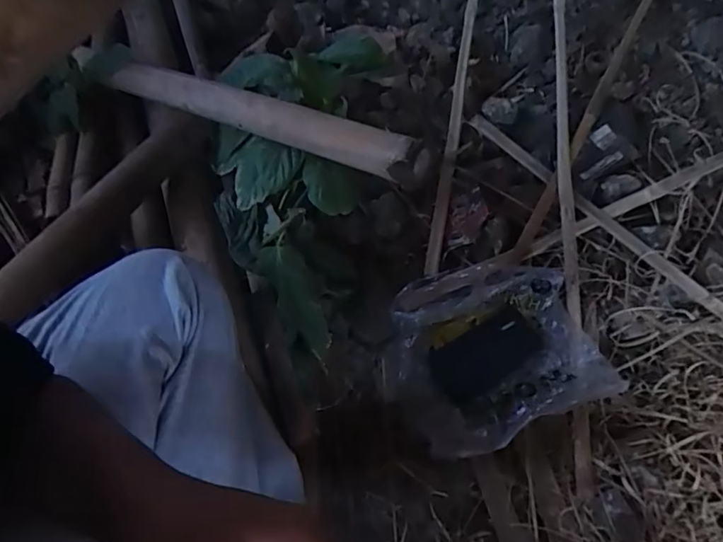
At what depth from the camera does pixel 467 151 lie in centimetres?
96.1

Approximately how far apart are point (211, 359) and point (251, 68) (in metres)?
0.50

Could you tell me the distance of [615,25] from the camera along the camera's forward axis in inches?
43.78

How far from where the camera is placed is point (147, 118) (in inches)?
34.19

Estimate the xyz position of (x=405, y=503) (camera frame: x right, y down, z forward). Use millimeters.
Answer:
(57, 303, 699)

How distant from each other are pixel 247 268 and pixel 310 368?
16.1cm

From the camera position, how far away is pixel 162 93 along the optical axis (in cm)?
80.3

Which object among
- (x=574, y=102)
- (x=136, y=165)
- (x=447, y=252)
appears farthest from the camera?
(x=574, y=102)

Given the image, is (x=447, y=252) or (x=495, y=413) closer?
(x=495, y=413)

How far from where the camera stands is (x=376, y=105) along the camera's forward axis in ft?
3.51

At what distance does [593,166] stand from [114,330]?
32.17 inches

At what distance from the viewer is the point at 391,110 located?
1.04m

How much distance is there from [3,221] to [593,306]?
2.840 ft

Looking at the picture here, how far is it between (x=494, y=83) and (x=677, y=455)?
0.74m

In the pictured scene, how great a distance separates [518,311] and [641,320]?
7.71 inches

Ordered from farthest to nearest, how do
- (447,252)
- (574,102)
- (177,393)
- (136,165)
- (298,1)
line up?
(298,1), (574,102), (447,252), (136,165), (177,393)

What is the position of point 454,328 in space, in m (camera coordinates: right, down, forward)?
(0.137, 0.085, 0.791)

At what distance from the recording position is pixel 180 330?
0.52 meters

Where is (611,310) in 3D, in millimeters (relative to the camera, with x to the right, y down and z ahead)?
(389, 62, 834)

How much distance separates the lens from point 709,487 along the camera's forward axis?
2.233ft

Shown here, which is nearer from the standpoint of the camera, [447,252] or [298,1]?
[447,252]

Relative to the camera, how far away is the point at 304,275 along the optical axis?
68.1 centimetres

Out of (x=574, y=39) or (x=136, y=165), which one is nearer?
(x=136, y=165)
